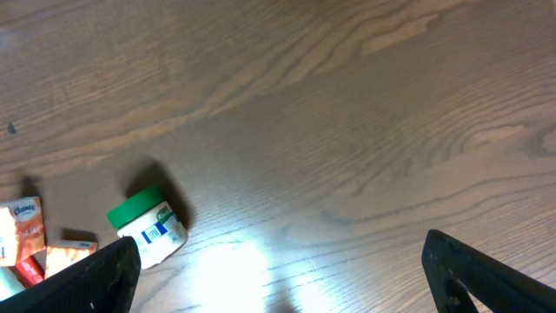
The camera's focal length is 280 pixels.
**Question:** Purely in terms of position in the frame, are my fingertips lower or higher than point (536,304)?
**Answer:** In the frame, the fingertips appear higher than point (536,304).

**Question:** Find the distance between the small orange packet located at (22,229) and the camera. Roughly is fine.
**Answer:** The camera's distance to the small orange packet located at (22,229) comes out to 0.35m.

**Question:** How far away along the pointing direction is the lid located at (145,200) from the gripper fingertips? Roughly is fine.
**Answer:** Depth-wise, along the approach, the lid located at (145,200) lies in front of the fingers by 0.21m.

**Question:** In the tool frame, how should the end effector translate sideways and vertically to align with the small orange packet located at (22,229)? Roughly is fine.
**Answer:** Aligning the claw with the small orange packet located at (22,229) in the tool frame takes 0.32m to the left and 0.16m down.

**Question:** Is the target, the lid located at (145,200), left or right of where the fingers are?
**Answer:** With respect to the fingers, the lid located at (145,200) is located on the left.

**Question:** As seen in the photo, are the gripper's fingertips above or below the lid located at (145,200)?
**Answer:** In the photo, the gripper's fingertips are below the lid located at (145,200).

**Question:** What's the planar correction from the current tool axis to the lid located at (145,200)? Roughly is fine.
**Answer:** In the gripper's frame, pointing the fingers straight at the lid located at (145,200) calls for a shift of 0.16m to the left and 0.12m down.

